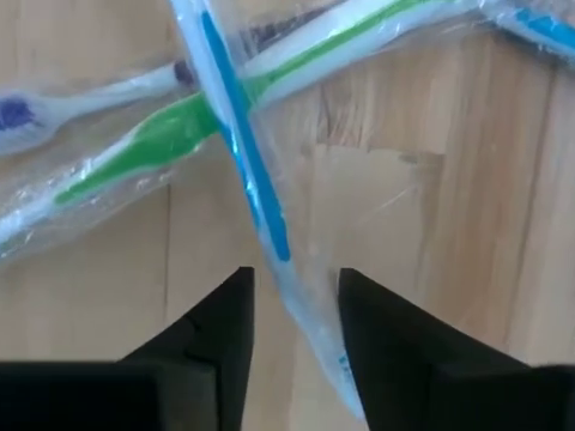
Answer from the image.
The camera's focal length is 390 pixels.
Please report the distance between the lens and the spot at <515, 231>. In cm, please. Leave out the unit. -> 13.9
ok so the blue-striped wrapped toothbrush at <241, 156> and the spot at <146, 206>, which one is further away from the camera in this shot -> spot at <146, 206>
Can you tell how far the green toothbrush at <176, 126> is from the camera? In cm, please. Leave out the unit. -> 9.0
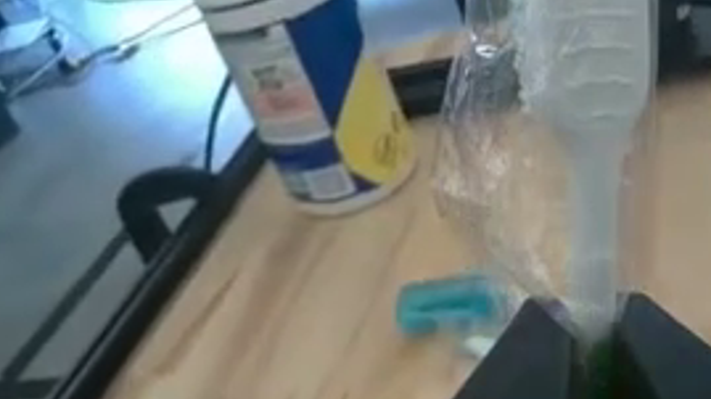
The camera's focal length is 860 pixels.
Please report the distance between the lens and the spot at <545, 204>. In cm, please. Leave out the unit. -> 9.8
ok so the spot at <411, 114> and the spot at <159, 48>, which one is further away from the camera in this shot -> spot at <159, 48>
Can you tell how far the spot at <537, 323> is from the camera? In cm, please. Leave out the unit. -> 9.3
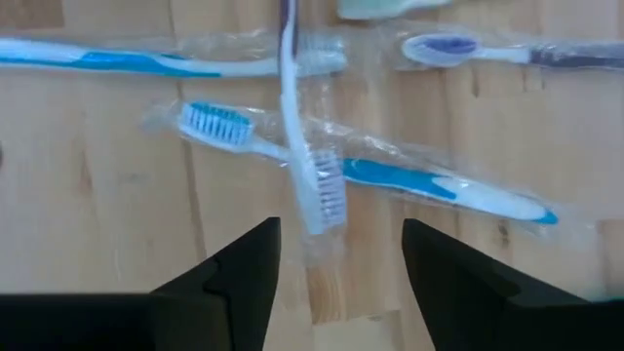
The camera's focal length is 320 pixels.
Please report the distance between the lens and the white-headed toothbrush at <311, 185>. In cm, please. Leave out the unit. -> 14.0
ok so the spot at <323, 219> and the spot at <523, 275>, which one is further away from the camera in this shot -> spot at <323, 219>
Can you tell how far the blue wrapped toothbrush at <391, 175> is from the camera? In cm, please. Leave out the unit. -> 14.5
